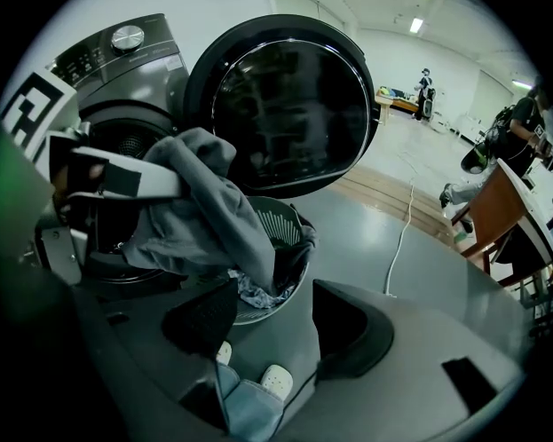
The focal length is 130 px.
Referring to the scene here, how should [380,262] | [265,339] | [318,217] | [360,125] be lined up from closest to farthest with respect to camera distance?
[360,125]
[265,339]
[380,262]
[318,217]

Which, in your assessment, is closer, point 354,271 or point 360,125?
point 360,125

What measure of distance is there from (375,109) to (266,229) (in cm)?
51.6

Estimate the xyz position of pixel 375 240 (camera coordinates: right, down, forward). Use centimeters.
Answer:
(45.8, 9.1, 53.3)

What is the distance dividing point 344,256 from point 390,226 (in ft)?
0.985

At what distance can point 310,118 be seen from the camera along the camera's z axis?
0.775ft

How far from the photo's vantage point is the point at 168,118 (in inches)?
8.02

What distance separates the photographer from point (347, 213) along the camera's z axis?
0.642 meters

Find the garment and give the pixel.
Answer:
(201, 217)

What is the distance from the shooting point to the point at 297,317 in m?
0.428

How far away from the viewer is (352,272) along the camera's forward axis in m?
0.485

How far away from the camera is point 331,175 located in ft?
1.089

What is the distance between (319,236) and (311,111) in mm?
496

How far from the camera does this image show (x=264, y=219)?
1.547 feet

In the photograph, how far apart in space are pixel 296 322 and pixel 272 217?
1.279 feet

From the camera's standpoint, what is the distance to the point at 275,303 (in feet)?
1.466

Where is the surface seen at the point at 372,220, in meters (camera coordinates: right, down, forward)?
(0.482, 0.000, 0.590)

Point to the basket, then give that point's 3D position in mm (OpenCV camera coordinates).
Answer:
(291, 224), at (46, 12, 402)

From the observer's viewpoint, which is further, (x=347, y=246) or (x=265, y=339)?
(x=347, y=246)
